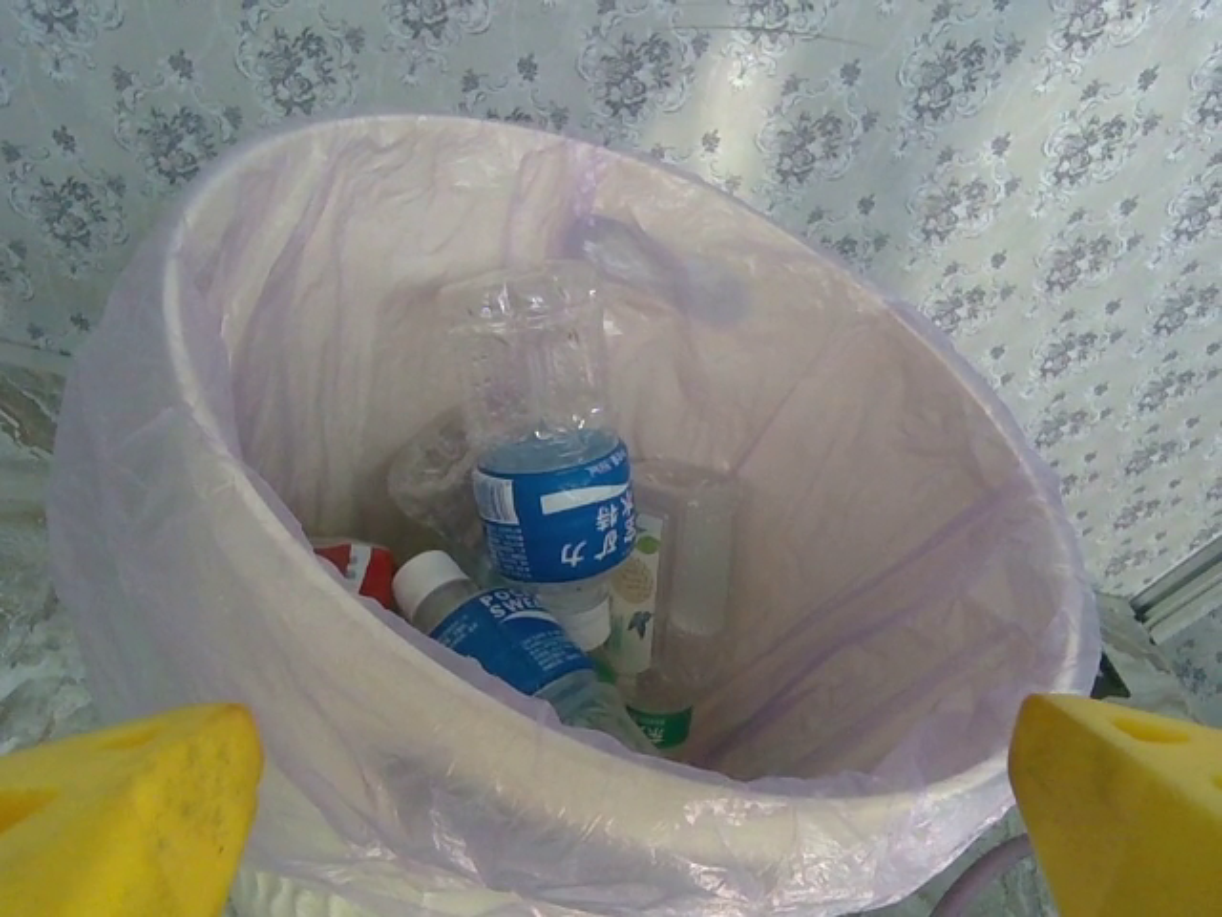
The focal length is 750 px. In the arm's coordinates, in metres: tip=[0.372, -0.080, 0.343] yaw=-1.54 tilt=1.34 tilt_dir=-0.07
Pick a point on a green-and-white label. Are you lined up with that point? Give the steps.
Green-and-white label: at (634, 583)
Going straight down, the gripper lands at: (495, 903)
Error right in the picture ~ 0.070 m
Error up in the picture ~ 0.173 m
Picture right, in the arm's axes = (cos(yaw), sin(yaw)) = (cos(-1.54), sin(-1.54)) = (0.031, -1.000)
Picture up, in the arm's axes = (-sin(yaw), cos(yaw)) = (1.000, 0.031)
Move = error right * picture right + error up * picture up = 0.070 * (0.031, -1.000) + 0.173 * (1.000, 0.031) = (0.175, -0.065) m
Target = tip + move = (0.372, -0.080) + (0.175, -0.065) = (0.547, -0.145) m
Length of the move = sqrt(0.175**2 + (-0.065)**2) = 0.187 m
Lined up (within 0.02 m)? 0.187 >= 0.02, so no
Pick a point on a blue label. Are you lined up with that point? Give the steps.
Blue label: at (499, 629)
Going straight down, the gripper lands at: (495, 903)
Error right in the picture ~ 0.012 m
Error up in the picture ~ 0.126 m
Picture right, in the arm's axes = (cos(yaw), sin(yaw)) = (cos(-1.54), sin(-1.54)) = (0.031, -1.000)
Picture up, in the arm's axes = (-sin(yaw), cos(yaw)) = (1.000, 0.031)
Move = error right * picture right + error up * picture up = 0.012 * (0.031, -1.000) + 0.126 * (1.000, 0.031) = (0.126, -0.008) m
Target = tip + move = (0.372, -0.080) + (0.126, -0.008) = (0.498, -0.088) m
Length of the move = sqrt(0.126**2 + (-0.008)**2) = 0.126 m
Lined up (within 0.02 m)? 0.126 >= 0.02, so no
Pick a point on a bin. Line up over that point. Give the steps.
Bin: at (256, 373)
Going straight down, the gripper lands at: (495, 903)
Error right in the picture ~ -0.093 m
Error up in the picture ~ 0.155 m
Picture right, in the arm's axes = (cos(yaw), sin(yaw)) = (cos(-1.54), sin(-1.54)) = (0.031, -1.000)
Picture up, in the arm's axes = (-sin(yaw), cos(yaw)) = (1.000, 0.031)
Move = error right * picture right + error up * picture up = -0.093 * (0.031, -1.000) + 0.155 * (1.000, 0.031) = (0.152, 0.098) m
Target = tip + move = (0.372, -0.080) + (0.152, 0.098) = (0.524, 0.018) m
Length of the move = sqrt(0.152**2 + 0.098**2) = 0.181 m
Lined up to begin with (within 0.02 m)? 0.181 >= 0.02, so no
